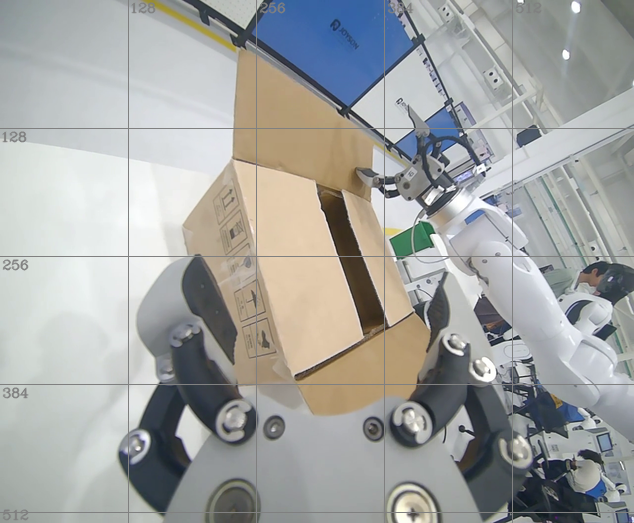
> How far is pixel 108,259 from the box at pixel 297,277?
23.2 cm.
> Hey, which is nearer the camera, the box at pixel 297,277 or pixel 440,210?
The box at pixel 297,277.
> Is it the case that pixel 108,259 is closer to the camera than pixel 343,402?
No.
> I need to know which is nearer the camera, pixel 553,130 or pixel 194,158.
Pixel 194,158.
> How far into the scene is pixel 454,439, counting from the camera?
195.4 cm.
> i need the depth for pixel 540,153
412.4 cm.
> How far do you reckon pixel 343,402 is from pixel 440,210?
30.3 cm.
